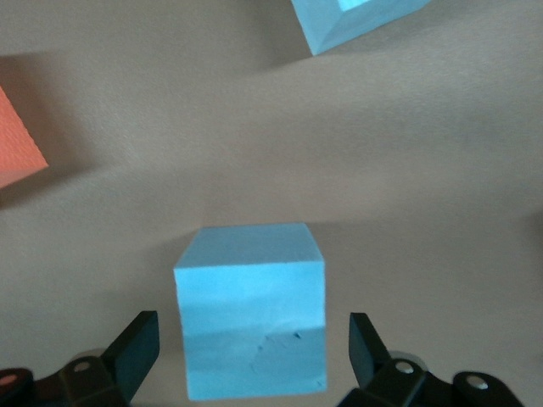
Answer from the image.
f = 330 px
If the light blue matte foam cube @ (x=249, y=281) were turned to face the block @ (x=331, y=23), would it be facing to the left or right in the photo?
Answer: Right.
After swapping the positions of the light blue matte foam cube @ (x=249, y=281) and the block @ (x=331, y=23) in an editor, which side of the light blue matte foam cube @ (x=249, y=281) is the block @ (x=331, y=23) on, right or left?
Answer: Left.
